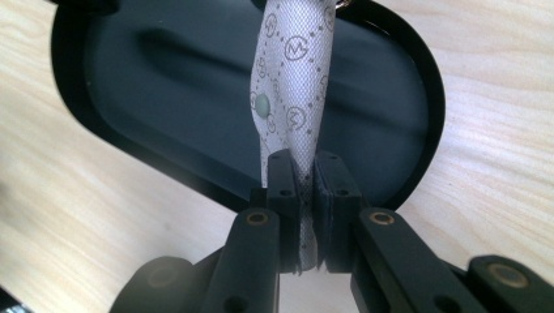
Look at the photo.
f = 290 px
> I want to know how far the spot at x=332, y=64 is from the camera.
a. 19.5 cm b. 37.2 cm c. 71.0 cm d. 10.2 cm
a. 19.5 cm
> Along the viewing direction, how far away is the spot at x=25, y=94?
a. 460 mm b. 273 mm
b. 273 mm
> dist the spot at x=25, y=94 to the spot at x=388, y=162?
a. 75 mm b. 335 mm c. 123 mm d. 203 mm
b. 335 mm
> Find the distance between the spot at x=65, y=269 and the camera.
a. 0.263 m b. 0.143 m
a. 0.263 m
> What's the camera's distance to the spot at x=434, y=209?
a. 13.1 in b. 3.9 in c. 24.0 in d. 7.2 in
d. 7.2 in
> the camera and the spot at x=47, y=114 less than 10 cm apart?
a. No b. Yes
a. No
